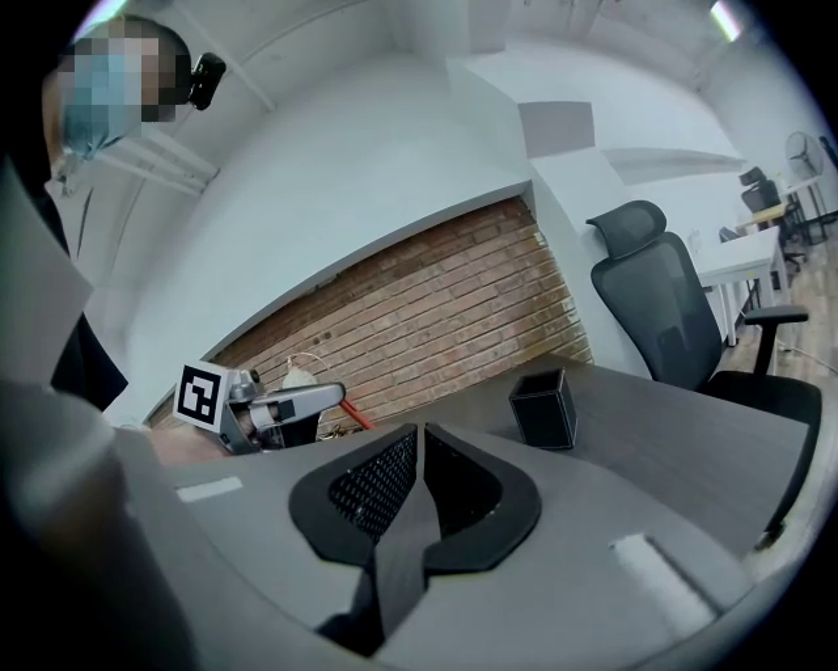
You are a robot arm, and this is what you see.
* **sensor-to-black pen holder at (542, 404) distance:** 28cm.
